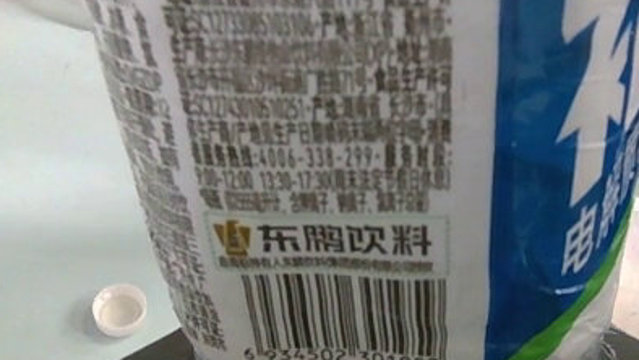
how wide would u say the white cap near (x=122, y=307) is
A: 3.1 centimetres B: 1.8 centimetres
A: 3.1 centimetres
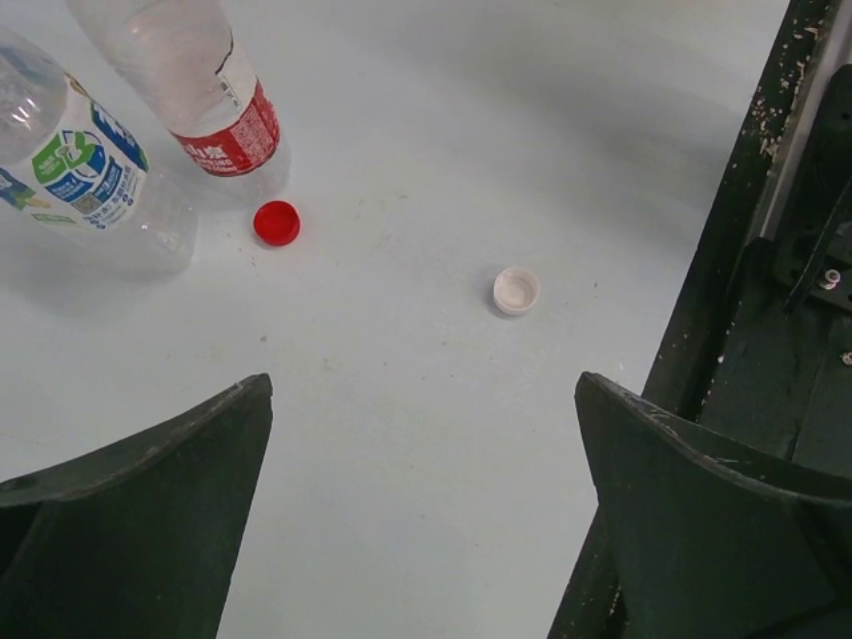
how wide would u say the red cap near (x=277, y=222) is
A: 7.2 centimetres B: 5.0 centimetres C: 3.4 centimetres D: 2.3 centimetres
C: 3.4 centimetres
